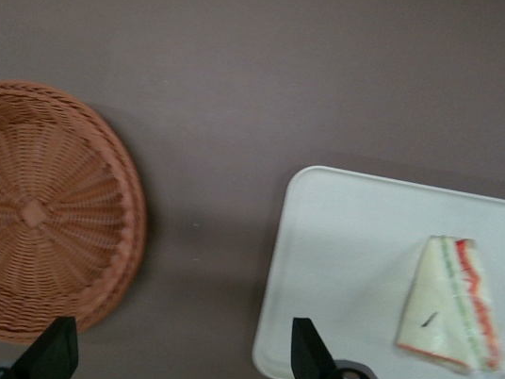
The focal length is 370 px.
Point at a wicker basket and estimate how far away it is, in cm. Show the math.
Position in the image: (24, 210)
Edges: (28, 83), (28, 341)
Apparent size = 341 - 83 = 258 px
Actual size ≈ 28.6 cm
Distance = focal length * actual size / apparent size = 370 * 28.6 / 258 = 41.0 cm
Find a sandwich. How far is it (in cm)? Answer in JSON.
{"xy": [447, 299], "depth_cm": 42.6}
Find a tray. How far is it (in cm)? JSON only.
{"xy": [334, 256], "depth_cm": 43.2}
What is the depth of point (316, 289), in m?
0.44
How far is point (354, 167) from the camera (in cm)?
42.0
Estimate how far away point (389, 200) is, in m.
0.42
